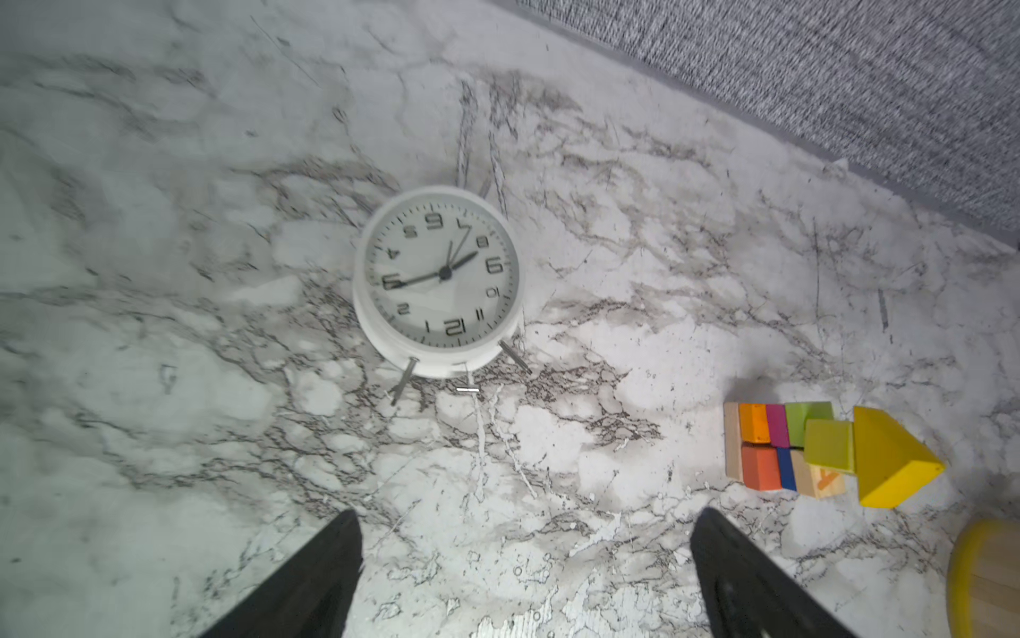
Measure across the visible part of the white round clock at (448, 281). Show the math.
Physical size ≈ 9.8 cm
Edges: (352, 285), (521, 279)
Size in pixels = √((521 - 352)² + (285 - 279)²) = 169 px
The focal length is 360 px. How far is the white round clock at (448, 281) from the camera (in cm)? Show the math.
Depth = focal length · physical size / size in pixels = 360 · 9.8 / 169 = 20.9 cm
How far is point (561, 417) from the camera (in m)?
0.272
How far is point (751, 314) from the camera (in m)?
0.339
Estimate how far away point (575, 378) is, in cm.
28.1
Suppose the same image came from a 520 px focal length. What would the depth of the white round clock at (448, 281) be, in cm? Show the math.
Depth = focal length · physical size / size in pixels = 520 · 9.8 / 169 = 30.2 cm
